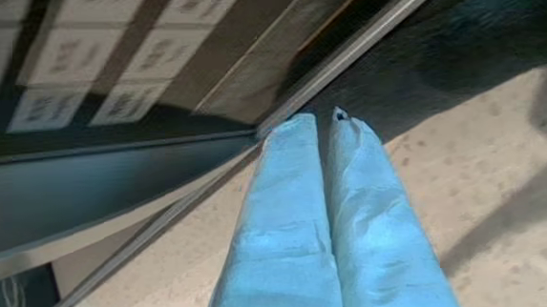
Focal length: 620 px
1. What distance is the surface at (107, 137) from the camera at?
A. 17.0cm
B. 32.2cm
A
2. What distance is the surface at (184, 151) from the camera at?
A. 38.1cm
B. 18.7cm
C. 4.5cm
D. 9.2cm
B
3. What distance is the surface at (67, 188) from the camera at?
A. 16.9cm
B. 34.0cm
A
4. What distance is the surface at (8, 102) from the camera at?
A. 23.8cm
B. 13.8cm
B
5. What distance is the surface at (505, 208) from the camera at?
A. 17.9cm
B. 8.3cm
A
6. What distance is the surface at (23, 218) from the camera at?
A. 16.2cm
B. 24.5cm
A
7. Estimate the camera's range to the surface at (507, 208).
A. 32.5cm
B. 17.8cm
B
